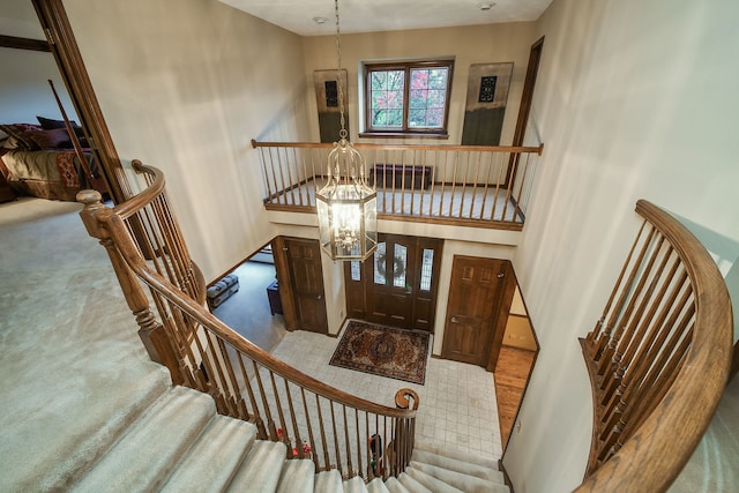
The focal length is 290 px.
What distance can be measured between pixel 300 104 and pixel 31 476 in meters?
5.13

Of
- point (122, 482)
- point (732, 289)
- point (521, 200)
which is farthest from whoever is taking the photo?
point (521, 200)

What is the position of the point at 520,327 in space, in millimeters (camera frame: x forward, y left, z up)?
(5457, -2798, -1501)

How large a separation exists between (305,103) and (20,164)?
3996 mm

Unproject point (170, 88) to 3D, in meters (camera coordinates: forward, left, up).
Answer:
(2.78, 1.88, 1.49)

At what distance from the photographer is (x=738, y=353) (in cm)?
100

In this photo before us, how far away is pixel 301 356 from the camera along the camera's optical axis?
202 inches

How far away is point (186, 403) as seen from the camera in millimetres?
1533

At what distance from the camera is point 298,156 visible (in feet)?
16.4

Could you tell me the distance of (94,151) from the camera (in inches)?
93.3

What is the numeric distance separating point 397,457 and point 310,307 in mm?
3191

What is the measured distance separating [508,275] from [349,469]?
10.3 feet

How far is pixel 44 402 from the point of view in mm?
1353

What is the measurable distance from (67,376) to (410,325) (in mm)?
4657

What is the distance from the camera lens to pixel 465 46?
429cm

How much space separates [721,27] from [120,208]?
2.63 m

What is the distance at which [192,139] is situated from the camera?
10.1 ft

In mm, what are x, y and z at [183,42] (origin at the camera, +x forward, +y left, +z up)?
(2852, 1809, 1983)

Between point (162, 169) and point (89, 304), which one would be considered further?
point (162, 169)

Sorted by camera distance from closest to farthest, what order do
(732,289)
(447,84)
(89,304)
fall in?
(732,289) < (89,304) < (447,84)

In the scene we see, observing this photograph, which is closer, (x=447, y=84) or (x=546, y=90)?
(x=546, y=90)

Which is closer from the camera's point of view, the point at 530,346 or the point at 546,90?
the point at 546,90

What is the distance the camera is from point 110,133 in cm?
237
